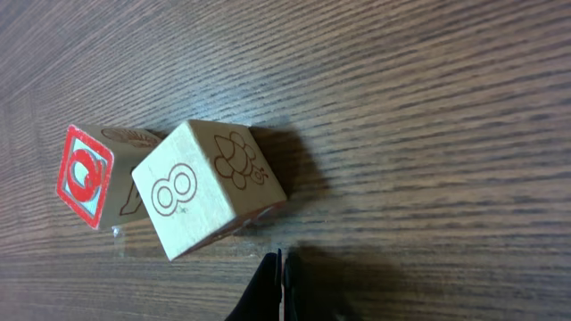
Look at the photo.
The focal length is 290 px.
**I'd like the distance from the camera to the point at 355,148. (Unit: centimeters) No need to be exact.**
9 centimeters

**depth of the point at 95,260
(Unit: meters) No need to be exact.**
0.15 meters

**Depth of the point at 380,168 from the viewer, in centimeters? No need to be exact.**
8 centimeters

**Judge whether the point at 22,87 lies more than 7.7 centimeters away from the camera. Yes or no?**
Yes

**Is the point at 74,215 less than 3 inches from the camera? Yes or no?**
No

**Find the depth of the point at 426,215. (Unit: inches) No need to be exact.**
3 inches

